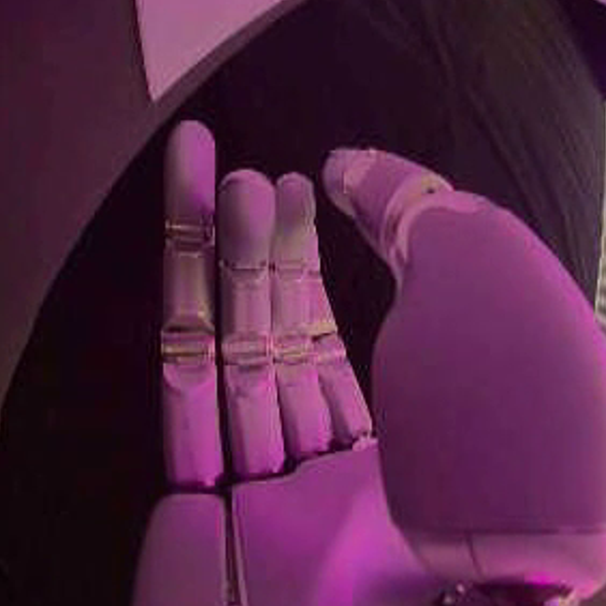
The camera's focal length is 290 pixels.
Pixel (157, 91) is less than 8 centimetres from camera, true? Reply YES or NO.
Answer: NO
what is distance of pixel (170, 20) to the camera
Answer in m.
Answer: ~0.152 metres
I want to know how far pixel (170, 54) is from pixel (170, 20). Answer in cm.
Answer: ~3.1 centimetres
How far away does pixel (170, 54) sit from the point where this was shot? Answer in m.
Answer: ~0.181 metres
